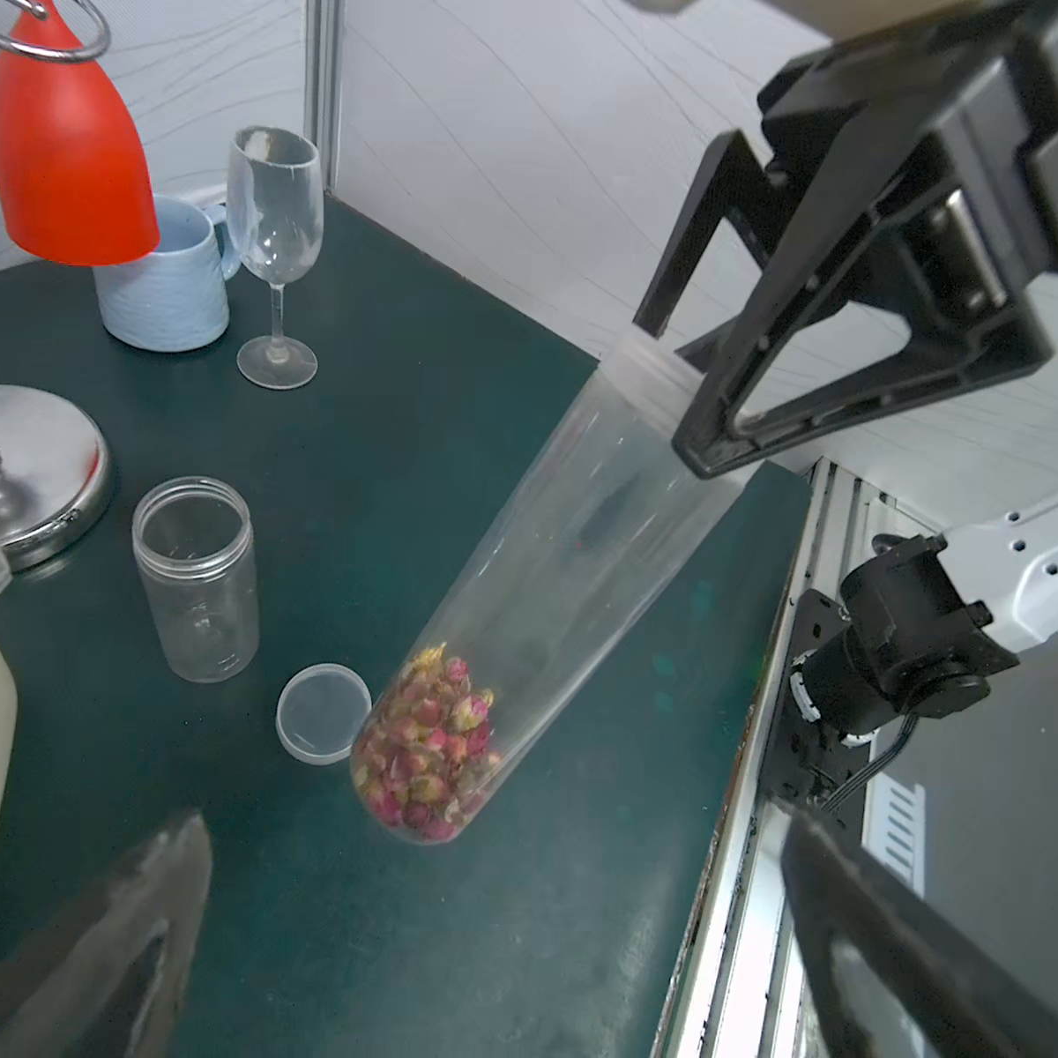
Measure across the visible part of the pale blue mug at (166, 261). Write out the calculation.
Actual span ≈ 12.7 cm
Opposite edges: (152, 351), (177, 196)
Span in the image = √((177 - 152)² + (351 - 196)²) = 157 px
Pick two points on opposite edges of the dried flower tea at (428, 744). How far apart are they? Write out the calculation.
Actual span ≈ 4.8 cm
Opposite edges: (375, 705), (476, 781)
Span in the image = √((476 - 375)² + (781 - 705)²) = 126 px
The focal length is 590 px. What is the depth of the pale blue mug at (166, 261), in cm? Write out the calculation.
Depth = focal length × actual span / span in the image = 590 × 12.7 / 157 = 47.7 cm
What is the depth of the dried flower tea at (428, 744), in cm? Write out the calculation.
Depth = focal length × actual span / span in the image = 590 × 4.8 / 126 = 22.5 cm
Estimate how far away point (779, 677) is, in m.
0.47
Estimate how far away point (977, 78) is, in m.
0.12
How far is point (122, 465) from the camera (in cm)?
43.3
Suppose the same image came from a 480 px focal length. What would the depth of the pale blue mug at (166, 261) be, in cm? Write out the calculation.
Depth = focal length × actual span / span in the image = 480 × 12.7 / 157 = 38.8 cm
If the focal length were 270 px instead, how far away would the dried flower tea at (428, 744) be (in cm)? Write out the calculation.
Depth = focal length × actual span / span in the image = 270 × 4.8 / 126 = 10.3 cm
